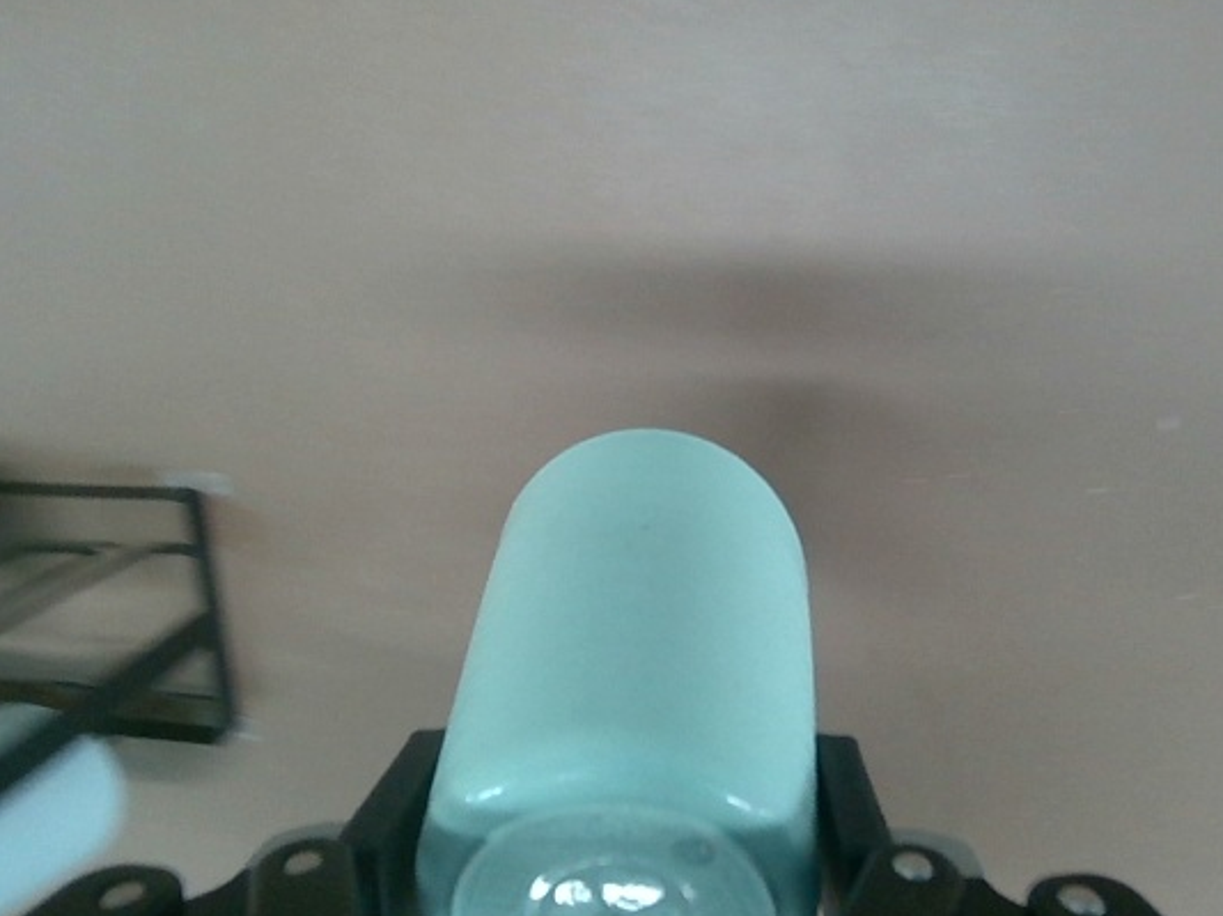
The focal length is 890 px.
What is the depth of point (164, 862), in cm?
48.0
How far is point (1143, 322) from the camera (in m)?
0.35
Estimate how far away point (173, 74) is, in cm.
35.8
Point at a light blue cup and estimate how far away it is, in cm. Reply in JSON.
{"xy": [618, 841], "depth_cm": 11.3}
